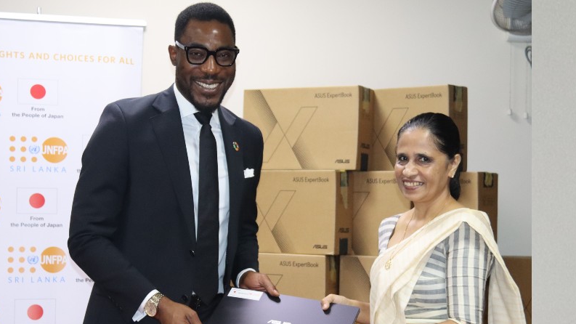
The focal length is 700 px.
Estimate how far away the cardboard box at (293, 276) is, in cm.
328.5
